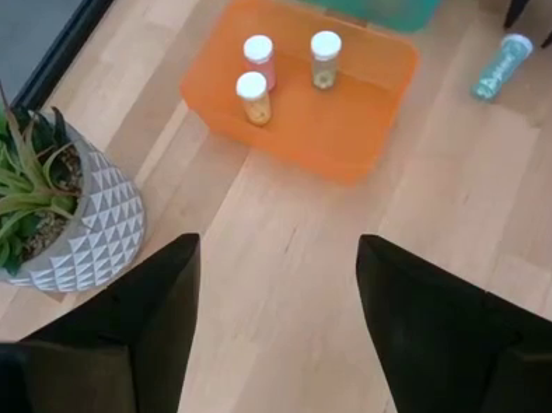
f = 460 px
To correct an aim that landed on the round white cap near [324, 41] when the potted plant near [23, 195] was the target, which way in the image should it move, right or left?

Left

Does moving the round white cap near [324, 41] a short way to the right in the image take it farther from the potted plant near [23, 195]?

Yes

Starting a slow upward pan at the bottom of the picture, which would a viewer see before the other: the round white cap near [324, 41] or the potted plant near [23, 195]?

The potted plant

